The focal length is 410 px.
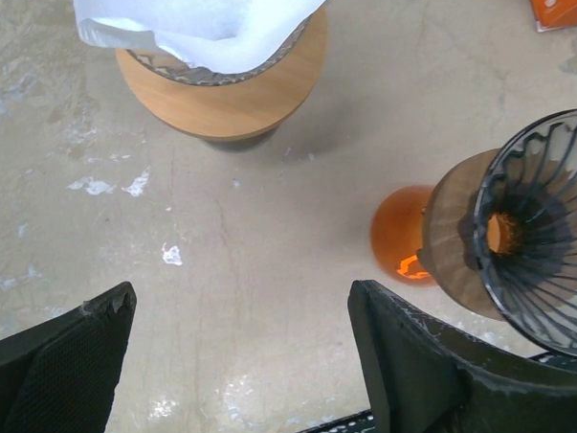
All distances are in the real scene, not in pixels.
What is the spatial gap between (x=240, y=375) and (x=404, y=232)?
0.19 m

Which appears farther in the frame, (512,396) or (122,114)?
(122,114)

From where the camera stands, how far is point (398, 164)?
0.38 m

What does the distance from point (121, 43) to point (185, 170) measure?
21.0cm

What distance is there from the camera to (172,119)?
225 millimetres

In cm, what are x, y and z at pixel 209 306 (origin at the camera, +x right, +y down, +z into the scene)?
(-7.0, 7.9, 36.0)

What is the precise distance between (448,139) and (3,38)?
16.32 inches

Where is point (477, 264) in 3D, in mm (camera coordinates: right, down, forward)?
(81, 21, 178)

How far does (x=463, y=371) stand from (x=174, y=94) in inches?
7.88

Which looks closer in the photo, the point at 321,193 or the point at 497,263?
the point at 497,263

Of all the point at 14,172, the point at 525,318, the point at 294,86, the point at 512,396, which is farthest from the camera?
the point at 14,172

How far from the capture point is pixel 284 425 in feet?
1.18

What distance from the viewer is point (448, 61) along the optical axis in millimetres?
389

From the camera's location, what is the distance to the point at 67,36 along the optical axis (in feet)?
1.19

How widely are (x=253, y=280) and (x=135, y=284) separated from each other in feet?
0.34

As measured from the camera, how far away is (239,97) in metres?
0.23

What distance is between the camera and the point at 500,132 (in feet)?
1.28

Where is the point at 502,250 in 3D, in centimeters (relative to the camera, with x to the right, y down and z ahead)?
(13.2, 2.1, 25.8)

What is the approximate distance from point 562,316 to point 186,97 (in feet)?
0.74

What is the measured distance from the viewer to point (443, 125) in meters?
0.39

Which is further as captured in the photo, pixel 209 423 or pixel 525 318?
pixel 209 423

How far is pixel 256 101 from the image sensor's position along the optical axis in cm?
22.8

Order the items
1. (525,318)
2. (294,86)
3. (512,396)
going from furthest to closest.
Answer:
(294,86) > (525,318) > (512,396)
